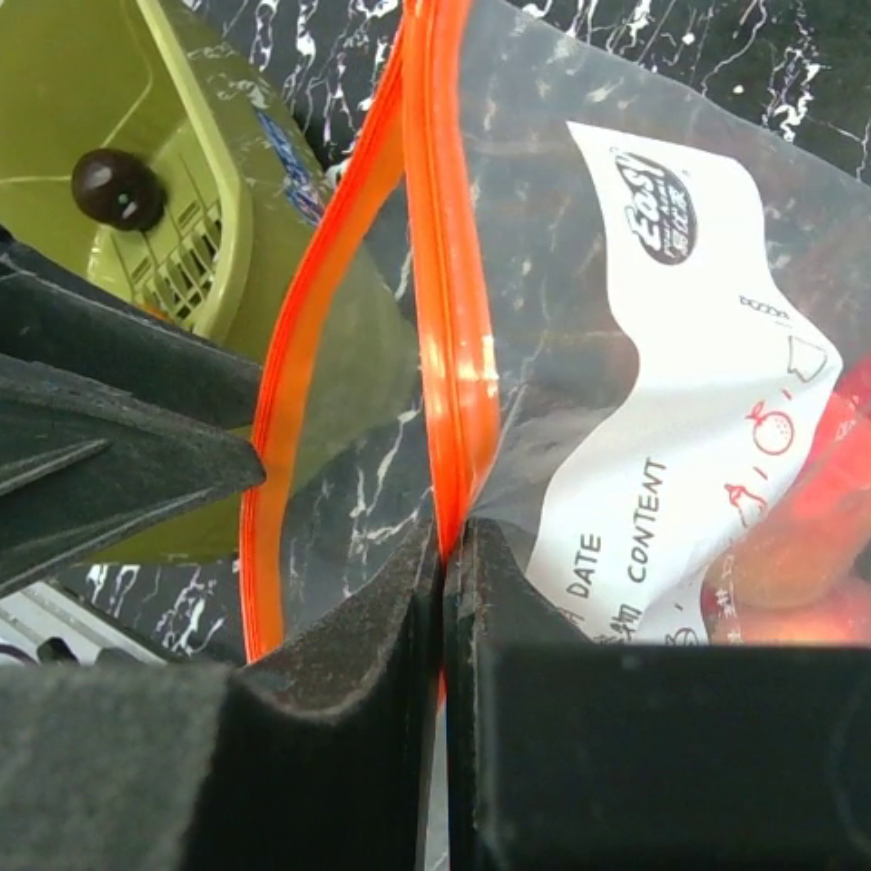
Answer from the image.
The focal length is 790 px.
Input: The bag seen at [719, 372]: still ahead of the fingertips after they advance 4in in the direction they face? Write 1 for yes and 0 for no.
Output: 0
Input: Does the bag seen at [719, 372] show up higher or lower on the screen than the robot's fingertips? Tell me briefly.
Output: In the 2D image, the bag seen at [719, 372] appears higher than the robot's fingertips.
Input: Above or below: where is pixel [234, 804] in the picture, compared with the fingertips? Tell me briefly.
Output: In the picture, pixel [234, 804] is below the fingertips.
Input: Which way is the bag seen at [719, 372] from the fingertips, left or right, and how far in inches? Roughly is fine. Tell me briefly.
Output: Should be 2in to the right.
